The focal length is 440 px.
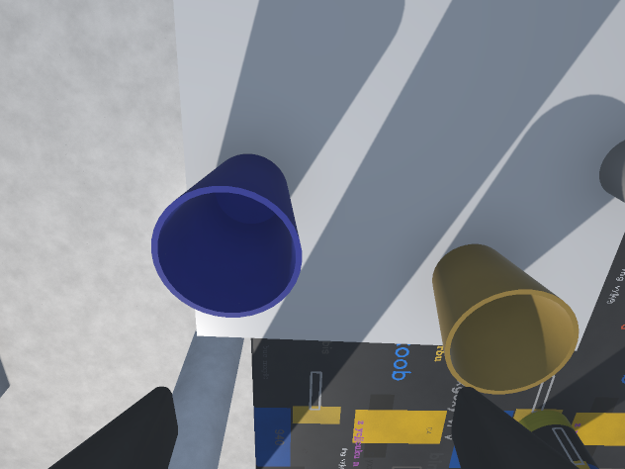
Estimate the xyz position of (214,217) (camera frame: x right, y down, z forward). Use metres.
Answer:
(-0.062, -0.011, 0.279)

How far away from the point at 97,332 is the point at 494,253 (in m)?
1.393

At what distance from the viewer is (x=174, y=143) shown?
1.133 meters

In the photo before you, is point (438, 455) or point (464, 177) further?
point (438, 455)

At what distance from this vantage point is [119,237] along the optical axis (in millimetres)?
1250

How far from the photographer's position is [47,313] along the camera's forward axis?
1.362 m

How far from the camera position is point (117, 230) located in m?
1.239

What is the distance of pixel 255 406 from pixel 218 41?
28.5 centimetres

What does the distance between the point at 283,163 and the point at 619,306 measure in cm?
27.7

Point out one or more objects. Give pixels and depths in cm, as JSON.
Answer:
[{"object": "cup", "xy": [501, 328], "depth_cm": 30.4}]

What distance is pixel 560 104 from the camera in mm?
267

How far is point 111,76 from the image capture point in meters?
1.060

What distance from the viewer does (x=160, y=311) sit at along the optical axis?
1361mm

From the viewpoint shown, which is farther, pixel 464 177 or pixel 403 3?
pixel 464 177

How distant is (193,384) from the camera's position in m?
0.650

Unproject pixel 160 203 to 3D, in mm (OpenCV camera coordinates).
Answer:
(-413, -85, 1204)

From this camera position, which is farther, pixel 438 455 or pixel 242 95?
pixel 438 455

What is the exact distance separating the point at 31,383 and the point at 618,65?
69.50 inches
